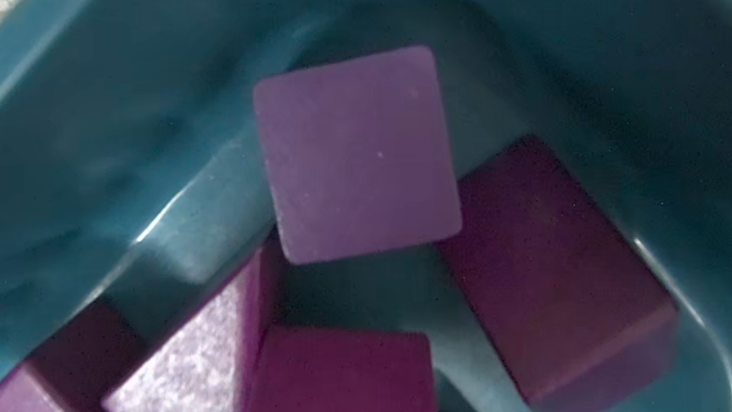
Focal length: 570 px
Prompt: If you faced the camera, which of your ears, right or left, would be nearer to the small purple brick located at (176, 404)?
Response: right

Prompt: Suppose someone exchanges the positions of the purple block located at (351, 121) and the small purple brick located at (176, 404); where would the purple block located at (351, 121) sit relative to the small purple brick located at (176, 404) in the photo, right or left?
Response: left

